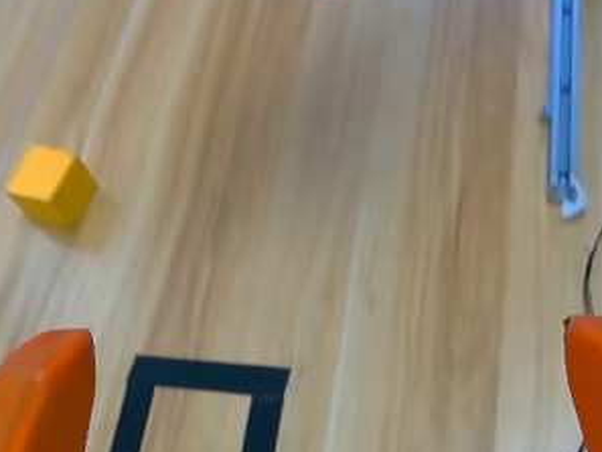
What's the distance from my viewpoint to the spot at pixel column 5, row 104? 25.5 in
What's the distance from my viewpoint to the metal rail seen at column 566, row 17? 22.0 in
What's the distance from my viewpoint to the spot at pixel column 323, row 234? 20.3 in
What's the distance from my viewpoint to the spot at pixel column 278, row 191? 21.3 in
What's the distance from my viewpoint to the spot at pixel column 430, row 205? 20.1 in
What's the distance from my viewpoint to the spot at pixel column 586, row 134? 20.3 in
